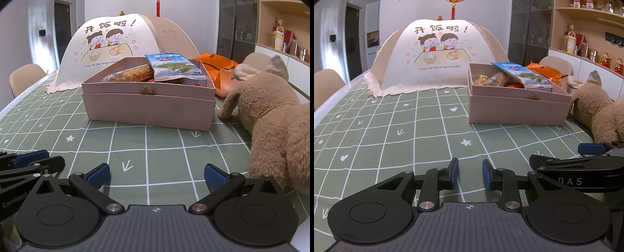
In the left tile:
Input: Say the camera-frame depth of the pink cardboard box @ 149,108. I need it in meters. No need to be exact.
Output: Somewhere near 0.20 meters.
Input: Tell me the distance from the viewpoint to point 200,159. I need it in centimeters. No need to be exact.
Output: 16 centimeters from the camera.
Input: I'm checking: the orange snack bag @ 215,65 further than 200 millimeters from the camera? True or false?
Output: true
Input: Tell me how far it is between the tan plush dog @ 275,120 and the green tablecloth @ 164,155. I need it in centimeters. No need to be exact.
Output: Straight line: 13 centimeters.
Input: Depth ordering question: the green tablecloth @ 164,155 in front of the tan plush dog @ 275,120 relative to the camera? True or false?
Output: false
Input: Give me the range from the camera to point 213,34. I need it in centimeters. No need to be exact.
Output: I'd say 155 centimeters.
